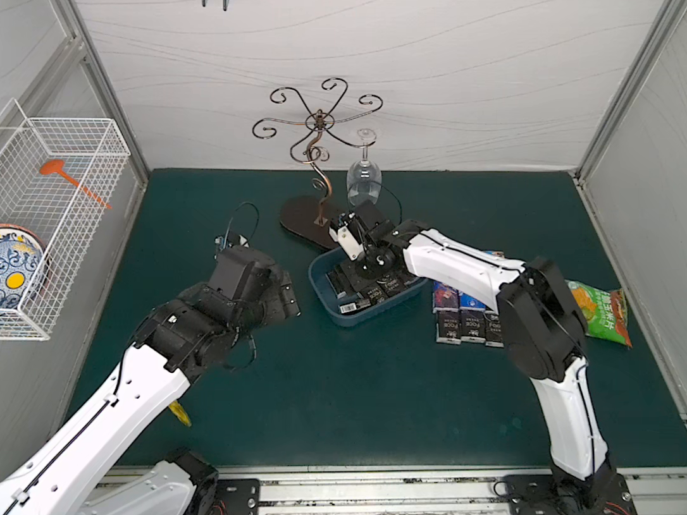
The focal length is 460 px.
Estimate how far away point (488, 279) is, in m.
0.585
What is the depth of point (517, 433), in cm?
82.8
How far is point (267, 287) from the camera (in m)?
0.573
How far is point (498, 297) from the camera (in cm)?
55.1
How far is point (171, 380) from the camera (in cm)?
46.7
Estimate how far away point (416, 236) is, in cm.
70.2
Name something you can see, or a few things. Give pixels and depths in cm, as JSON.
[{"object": "metal scroll cup stand", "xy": [310, 149], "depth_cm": 95.9}, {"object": "yellow banana toy", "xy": [175, 407], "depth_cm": 80.1}]
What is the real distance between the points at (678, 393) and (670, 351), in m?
0.088
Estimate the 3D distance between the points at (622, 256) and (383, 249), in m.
0.737
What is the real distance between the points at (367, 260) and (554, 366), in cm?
34.1
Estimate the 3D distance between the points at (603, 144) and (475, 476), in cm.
84.6
